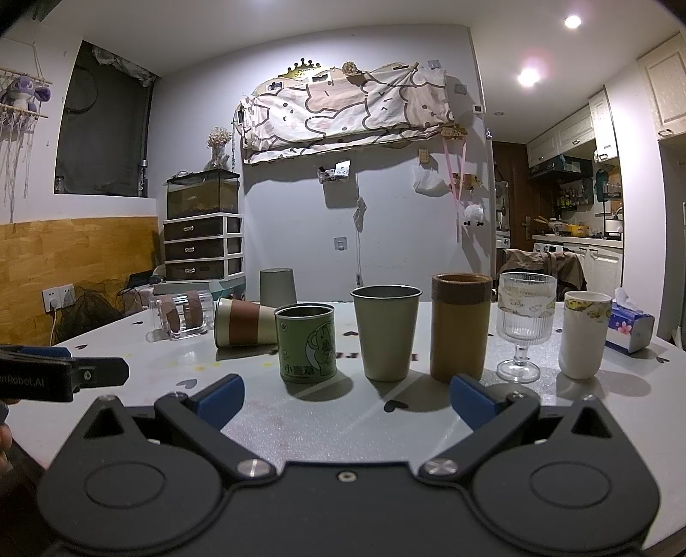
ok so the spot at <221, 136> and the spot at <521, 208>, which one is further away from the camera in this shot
The spot at <521, 208>
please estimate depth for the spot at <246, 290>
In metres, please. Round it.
Around 1.5 m
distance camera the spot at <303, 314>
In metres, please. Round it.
Around 0.4 m
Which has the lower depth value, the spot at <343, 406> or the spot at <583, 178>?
The spot at <343, 406>
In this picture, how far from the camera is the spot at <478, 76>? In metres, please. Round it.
Around 1.1 m
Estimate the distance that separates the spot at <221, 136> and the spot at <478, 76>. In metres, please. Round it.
Around 1.2 m
